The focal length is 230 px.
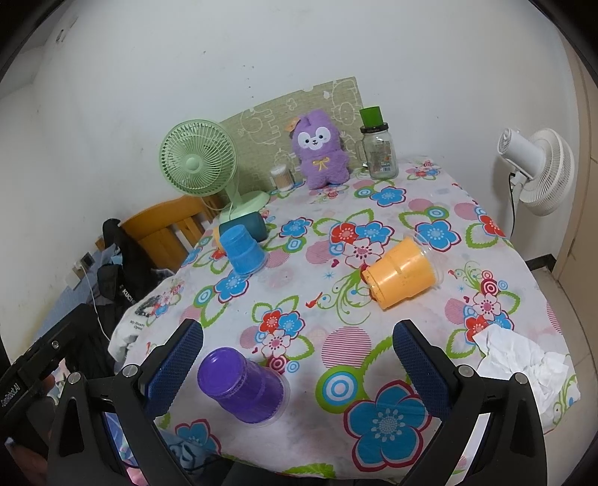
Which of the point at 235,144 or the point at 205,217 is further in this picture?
the point at 205,217

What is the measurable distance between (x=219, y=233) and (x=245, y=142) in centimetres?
36.2

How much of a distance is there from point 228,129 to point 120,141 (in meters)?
0.52

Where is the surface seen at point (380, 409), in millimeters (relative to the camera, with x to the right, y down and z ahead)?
(81, 148, 175)

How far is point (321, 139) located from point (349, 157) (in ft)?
0.43

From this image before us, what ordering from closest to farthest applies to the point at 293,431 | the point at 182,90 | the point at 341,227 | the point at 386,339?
the point at 293,431 < the point at 386,339 < the point at 341,227 < the point at 182,90

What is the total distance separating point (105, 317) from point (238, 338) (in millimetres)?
911

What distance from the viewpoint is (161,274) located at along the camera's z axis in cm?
101.9

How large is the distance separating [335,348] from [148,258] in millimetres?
1087

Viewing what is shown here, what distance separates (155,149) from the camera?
685mm

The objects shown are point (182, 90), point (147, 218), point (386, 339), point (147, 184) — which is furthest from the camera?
point (147, 218)

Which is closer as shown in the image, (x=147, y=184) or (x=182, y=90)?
(x=182, y=90)

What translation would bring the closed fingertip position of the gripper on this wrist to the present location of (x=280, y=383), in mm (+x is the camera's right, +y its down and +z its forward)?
(-19, 102, 94)

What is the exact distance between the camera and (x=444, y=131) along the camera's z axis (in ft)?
1.74

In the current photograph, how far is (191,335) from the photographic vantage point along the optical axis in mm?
97

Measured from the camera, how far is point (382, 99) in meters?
0.52

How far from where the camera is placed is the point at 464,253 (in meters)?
0.27

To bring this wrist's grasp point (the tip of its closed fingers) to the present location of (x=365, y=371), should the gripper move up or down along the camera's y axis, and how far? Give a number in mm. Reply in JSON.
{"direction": "down", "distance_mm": 86}

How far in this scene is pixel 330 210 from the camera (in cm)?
50.6

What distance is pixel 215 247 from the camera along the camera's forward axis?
57.2 centimetres

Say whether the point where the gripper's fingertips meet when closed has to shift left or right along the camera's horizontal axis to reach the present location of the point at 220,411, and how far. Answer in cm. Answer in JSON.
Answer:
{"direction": "left", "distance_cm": 9.5}

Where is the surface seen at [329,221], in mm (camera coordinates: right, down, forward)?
(67, -70, 465)

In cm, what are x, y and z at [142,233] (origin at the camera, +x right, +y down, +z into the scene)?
(-72.8, -10.9, 90.9)

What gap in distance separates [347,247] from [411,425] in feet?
0.95

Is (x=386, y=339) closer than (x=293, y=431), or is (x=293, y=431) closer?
(x=293, y=431)

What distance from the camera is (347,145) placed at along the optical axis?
2.075 feet

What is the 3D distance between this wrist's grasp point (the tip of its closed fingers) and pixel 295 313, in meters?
0.19
